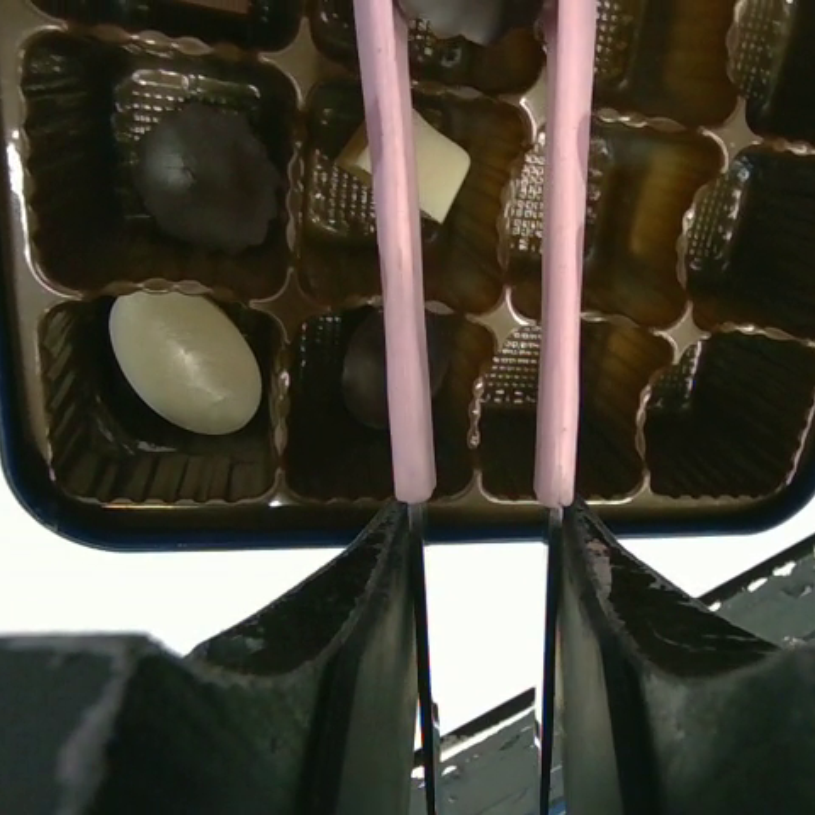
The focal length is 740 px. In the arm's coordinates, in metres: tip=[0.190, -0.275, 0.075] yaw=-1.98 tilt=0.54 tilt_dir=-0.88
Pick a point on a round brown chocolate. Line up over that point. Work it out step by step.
Round brown chocolate: at (207, 177)
Going straight down, the gripper lands at: (465, 460)
Error right in the picture ~ -0.047 m
Error up in the picture ~ 0.061 m
Picture right, in the arm's axes = (cos(yaw), sin(yaw)) = (cos(-1.98), sin(-1.98)) = (-0.398, -0.917)
Picture up, in the arm's axes = (-sin(yaw), cos(yaw)) = (0.917, -0.398)
Move = error right * picture right + error up * picture up = -0.047 * (-0.398, -0.917) + 0.061 * (0.917, -0.398) = (0.075, 0.019) m
Target = tip + move = (0.190, -0.275) + (0.075, 0.019) = (0.265, -0.256) m
Distance to move = sqrt(0.075**2 + 0.019**2) = 0.077 m
Already lined up (within 0.02 m)? 0.077 >= 0.02, so no
